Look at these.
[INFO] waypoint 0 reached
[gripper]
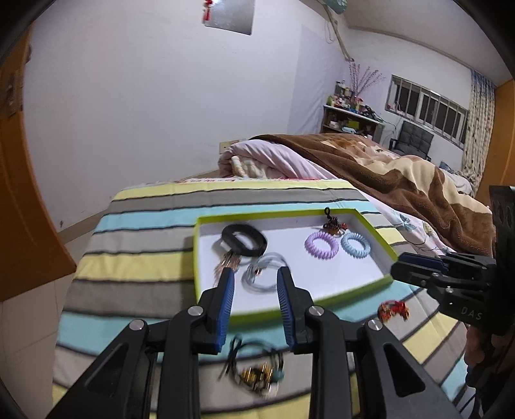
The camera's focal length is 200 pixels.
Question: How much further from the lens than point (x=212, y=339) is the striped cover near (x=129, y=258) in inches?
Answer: 6.5

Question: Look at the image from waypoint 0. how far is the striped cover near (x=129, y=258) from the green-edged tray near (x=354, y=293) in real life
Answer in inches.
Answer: 11.7

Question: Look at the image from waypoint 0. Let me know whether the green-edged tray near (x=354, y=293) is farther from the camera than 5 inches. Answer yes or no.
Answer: yes

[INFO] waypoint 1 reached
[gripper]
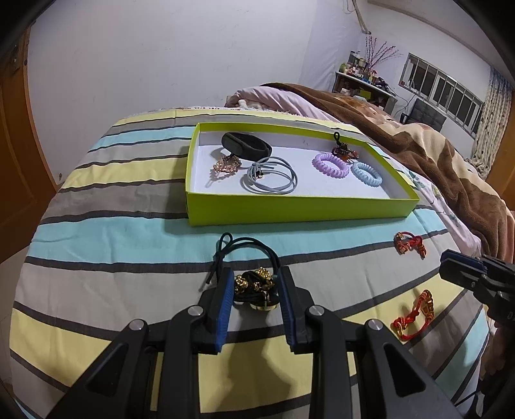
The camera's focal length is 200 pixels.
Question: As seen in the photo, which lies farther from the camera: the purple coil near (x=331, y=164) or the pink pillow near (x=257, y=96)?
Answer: pink pillow

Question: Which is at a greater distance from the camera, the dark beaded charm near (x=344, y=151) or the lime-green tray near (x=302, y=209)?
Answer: dark beaded charm

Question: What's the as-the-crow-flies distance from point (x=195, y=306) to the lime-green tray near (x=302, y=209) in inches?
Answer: 4.6

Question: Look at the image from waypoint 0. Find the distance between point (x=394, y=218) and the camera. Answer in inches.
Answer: 18.2

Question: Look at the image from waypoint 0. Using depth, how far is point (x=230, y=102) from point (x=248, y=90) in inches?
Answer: 7.8

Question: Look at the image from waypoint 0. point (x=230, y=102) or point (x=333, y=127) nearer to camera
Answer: point (x=230, y=102)

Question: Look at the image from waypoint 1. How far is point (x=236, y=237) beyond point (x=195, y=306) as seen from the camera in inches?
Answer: 3.0

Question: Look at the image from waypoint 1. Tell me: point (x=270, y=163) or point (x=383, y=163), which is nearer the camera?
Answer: point (x=270, y=163)

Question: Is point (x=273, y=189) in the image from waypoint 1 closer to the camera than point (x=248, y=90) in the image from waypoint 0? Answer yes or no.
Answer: yes

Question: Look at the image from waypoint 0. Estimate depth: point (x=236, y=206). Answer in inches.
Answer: 13.9

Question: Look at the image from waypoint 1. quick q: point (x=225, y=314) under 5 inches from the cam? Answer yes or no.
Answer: yes

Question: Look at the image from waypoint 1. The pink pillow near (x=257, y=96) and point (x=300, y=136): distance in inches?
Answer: 17.5

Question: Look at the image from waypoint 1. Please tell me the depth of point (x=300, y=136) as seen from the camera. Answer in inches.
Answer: 10.6

